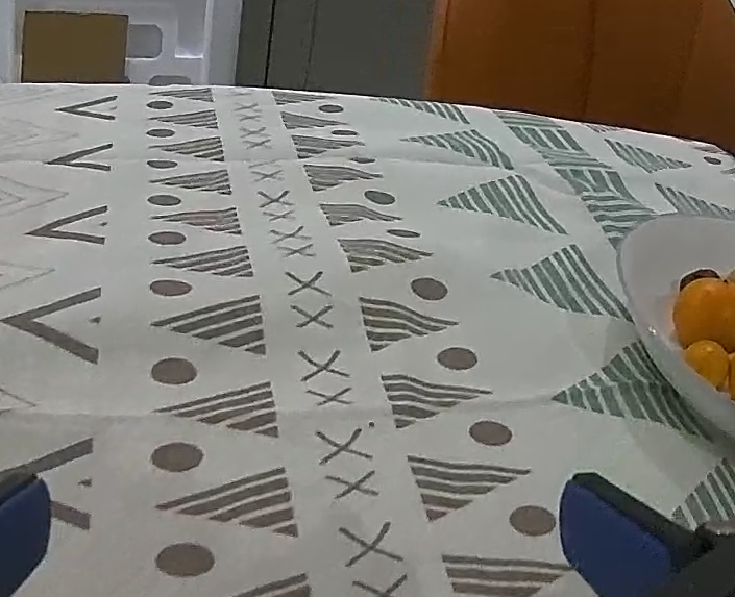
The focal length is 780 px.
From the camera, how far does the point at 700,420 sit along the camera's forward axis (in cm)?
34.5

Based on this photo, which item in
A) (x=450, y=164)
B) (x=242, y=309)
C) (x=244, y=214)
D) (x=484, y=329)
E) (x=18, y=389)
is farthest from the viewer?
(x=450, y=164)

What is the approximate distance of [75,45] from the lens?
1620 mm

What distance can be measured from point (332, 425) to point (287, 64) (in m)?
1.617

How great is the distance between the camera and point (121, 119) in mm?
514

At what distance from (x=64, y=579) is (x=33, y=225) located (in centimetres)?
22.5

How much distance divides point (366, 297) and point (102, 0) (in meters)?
1.522

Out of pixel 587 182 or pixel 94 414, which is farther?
pixel 587 182

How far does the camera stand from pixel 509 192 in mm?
500

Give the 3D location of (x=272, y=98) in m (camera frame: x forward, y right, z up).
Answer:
(0.584, -0.072, 0.155)

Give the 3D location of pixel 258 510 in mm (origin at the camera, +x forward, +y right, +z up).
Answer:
(267, -38, -75)

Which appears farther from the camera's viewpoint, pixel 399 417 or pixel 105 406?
pixel 399 417

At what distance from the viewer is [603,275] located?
0.435 m

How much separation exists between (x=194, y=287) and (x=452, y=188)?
205 mm

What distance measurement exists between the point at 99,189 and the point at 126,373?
159 millimetres

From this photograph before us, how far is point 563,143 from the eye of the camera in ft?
1.974

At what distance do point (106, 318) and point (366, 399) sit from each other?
0.119 m

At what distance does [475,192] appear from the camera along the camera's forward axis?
0.493 meters

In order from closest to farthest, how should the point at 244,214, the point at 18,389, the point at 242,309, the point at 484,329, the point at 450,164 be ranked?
the point at 18,389
the point at 242,309
the point at 484,329
the point at 244,214
the point at 450,164

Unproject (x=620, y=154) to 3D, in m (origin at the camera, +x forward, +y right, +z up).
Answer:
(0.604, 0.208, 0.117)

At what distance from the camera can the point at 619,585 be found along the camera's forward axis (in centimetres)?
11.5

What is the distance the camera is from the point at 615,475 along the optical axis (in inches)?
12.07
